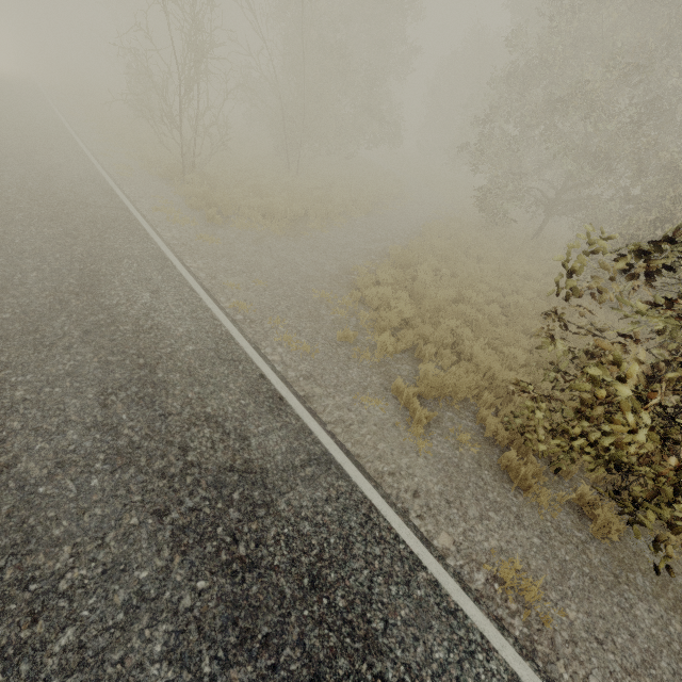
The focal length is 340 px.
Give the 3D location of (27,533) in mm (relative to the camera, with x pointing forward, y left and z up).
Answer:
(3221, 2964, -1817)

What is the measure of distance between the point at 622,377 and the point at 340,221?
13960 millimetres

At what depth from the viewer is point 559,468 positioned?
3.94 metres

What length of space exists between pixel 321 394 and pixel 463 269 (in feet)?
29.2

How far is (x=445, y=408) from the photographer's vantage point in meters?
6.34

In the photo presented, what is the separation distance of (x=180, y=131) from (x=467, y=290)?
12293 millimetres

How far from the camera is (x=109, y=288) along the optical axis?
263 inches

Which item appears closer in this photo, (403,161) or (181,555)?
(181,555)

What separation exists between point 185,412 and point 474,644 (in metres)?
4.24

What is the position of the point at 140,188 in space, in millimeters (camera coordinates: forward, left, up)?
(12367, 7285, 5546)

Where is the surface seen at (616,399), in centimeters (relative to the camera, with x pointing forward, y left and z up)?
(296, -239, -50)

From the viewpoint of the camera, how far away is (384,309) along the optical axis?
29.2ft

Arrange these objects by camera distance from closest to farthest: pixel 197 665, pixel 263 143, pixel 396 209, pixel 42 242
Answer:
pixel 197 665 → pixel 42 242 → pixel 396 209 → pixel 263 143

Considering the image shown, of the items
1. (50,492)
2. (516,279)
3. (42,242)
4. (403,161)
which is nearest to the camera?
(50,492)

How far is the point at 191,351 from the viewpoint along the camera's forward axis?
579 cm

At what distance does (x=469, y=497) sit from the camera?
193 inches

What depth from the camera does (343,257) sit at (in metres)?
11.8

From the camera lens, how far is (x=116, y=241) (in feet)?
27.3

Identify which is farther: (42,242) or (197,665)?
(42,242)

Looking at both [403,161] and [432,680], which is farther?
[403,161]

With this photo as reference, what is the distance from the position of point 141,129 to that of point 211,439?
23130 millimetres

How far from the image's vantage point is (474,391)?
20.8ft
